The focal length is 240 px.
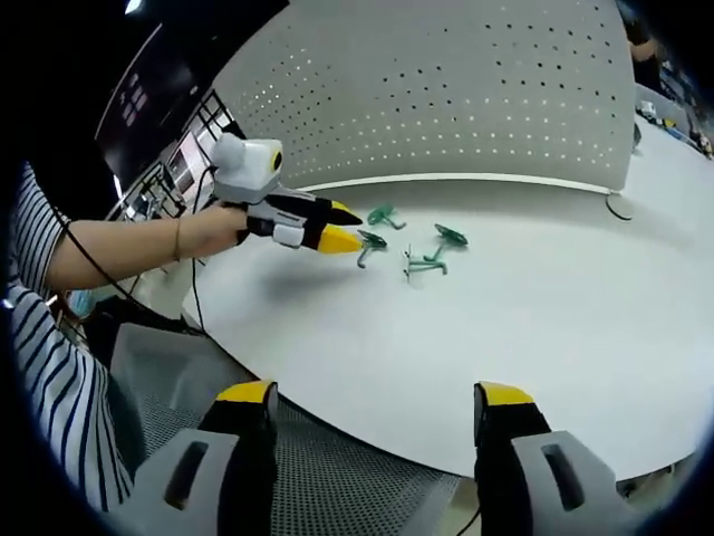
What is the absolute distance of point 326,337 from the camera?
250 mm

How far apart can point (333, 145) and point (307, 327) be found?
319 mm

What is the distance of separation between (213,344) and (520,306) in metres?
0.44

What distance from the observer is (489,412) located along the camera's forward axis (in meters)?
0.07

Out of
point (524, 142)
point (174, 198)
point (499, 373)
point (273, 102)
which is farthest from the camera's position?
point (174, 198)

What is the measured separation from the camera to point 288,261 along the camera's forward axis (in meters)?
0.37

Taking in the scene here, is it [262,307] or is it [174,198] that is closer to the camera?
[262,307]

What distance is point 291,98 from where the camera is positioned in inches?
12.35

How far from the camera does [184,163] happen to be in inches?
23.61

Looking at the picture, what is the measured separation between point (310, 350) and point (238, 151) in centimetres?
22.6

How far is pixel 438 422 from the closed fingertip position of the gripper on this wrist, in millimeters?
81

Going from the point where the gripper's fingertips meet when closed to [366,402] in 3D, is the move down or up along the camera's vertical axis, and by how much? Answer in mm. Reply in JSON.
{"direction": "down", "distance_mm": 59}

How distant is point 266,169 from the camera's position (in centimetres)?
21.0

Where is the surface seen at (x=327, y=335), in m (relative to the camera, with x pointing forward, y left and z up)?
(0.251, 0.048, -0.067)

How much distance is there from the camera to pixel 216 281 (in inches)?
17.54

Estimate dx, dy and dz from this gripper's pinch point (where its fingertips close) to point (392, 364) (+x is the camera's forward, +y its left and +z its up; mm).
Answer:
(76, -8, -27)

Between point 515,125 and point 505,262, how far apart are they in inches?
7.35

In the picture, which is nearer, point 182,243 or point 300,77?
point 182,243

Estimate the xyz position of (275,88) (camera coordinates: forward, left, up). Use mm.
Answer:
(300, 173, 334)

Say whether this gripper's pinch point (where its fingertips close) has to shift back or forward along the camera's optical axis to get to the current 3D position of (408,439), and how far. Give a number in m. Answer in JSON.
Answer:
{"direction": "forward", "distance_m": 0.028}

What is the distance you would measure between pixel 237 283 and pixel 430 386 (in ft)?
1.27

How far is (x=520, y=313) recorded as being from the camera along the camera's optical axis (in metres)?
0.18

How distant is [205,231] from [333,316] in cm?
18.0

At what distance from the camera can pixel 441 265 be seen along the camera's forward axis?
0.25 m

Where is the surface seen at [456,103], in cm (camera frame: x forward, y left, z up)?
(23.4, -11.2, 22.4)

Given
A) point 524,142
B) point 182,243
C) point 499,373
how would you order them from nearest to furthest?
point 499,373
point 182,243
point 524,142
